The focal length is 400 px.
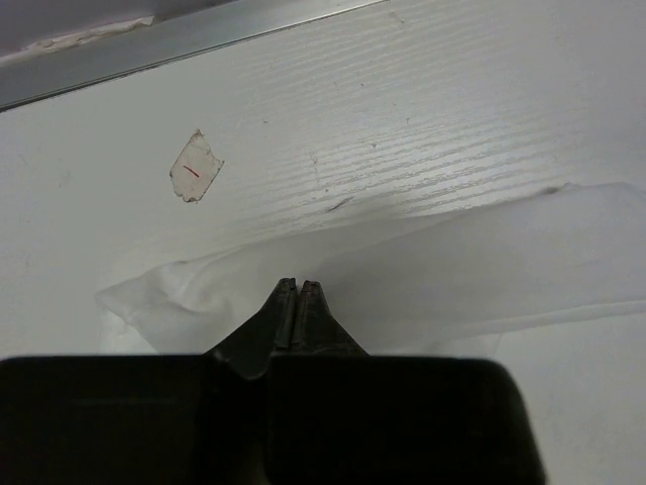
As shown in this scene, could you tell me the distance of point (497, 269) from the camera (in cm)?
16.6

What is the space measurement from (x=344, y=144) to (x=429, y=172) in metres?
0.038

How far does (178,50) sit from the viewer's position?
185 mm

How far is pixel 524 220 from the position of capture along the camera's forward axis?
0.164 meters

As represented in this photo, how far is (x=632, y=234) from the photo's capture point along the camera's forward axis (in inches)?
6.24

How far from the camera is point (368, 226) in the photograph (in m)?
0.174

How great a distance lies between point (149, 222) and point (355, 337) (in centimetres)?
11.2

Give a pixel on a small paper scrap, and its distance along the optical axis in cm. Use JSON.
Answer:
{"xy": [196, 167], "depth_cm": 18.5}

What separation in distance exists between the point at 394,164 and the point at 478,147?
36 mm

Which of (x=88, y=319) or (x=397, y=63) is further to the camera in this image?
(x=88, y=319)

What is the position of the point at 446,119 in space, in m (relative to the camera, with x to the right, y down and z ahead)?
(0.055, -0.053, 0.166)

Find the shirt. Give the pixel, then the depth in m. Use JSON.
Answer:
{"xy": [454, 273], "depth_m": 0.169}

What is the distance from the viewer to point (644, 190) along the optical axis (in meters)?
0.157

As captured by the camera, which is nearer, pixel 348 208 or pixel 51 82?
pixel 348 208

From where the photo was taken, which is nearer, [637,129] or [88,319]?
[637,129]

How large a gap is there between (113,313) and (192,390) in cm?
18.5

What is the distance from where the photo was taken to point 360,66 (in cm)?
17.0

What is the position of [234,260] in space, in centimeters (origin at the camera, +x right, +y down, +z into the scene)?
(-3.7, 0.6, 18.4)

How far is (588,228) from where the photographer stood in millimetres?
161
